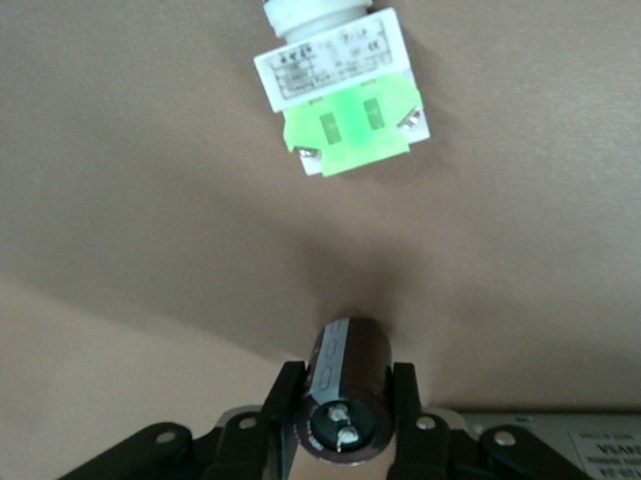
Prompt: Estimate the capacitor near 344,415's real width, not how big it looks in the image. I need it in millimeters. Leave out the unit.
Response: 26

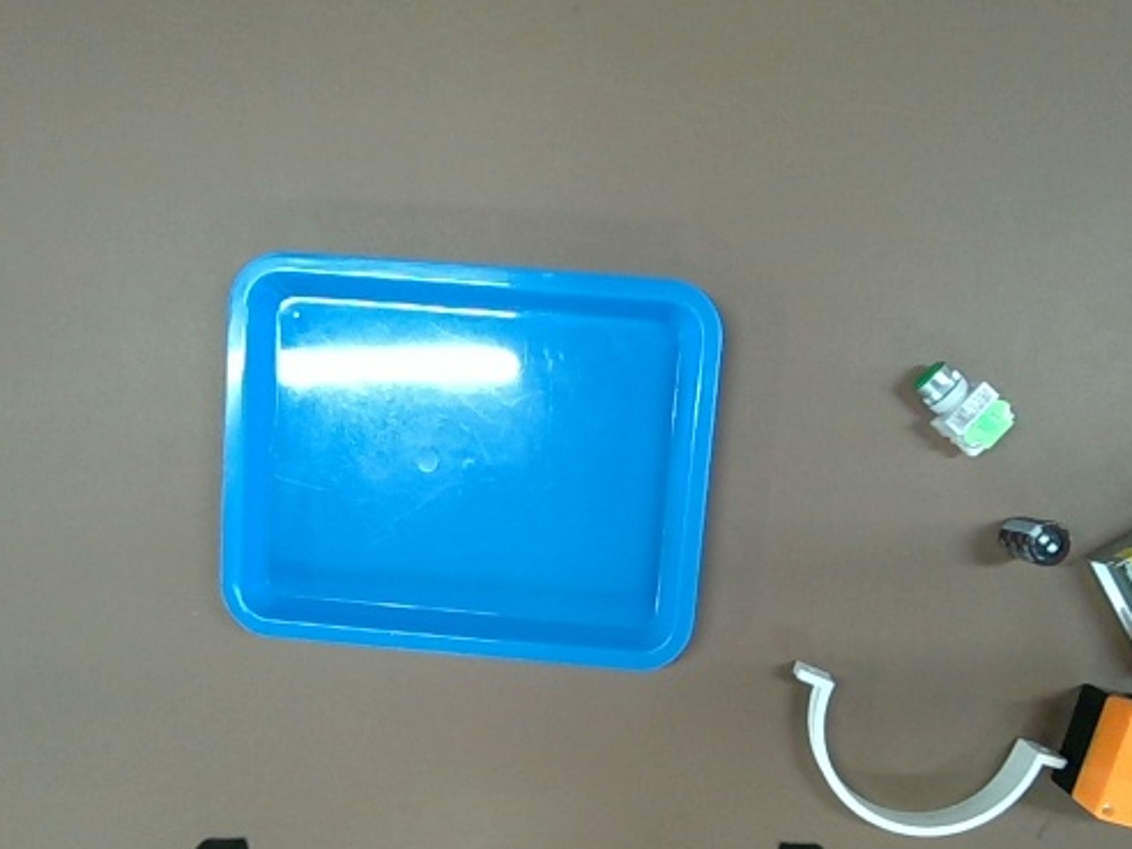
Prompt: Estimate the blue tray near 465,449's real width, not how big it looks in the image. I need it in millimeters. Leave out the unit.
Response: 333

